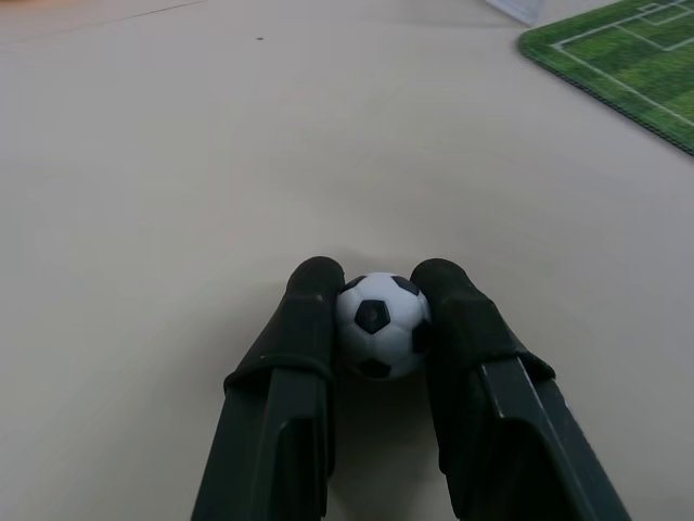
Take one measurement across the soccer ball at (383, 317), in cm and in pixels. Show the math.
Real span ≈ 2.0 cm
Opposite edges: (383, 272), (383, 379)
Span in pixels = 379 - 272 = 107 px
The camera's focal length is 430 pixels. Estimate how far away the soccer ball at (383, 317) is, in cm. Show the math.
Depth = focal length * real span / span in pixels = 430 * 2.0 / 107 = 8.0 cm
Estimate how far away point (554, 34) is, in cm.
19.9
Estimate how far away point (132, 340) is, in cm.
9.6
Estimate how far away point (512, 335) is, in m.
0.067
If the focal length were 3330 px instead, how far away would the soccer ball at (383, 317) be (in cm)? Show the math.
Depth = focal length * real span / span in pixels = 3330 * 2.0 / 107 = 62.2 cm
